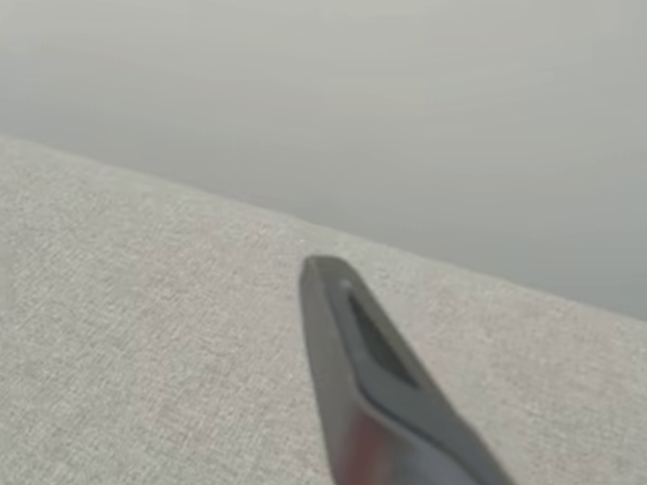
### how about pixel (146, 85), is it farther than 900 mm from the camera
no

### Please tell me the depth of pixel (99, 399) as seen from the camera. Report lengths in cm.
around 33.7 cm

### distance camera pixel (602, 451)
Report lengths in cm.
around 36.2 cm

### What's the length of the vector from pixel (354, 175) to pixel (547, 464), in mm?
around 370 mm

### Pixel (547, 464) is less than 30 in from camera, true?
yes

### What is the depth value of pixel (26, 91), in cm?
around 80.6 cm

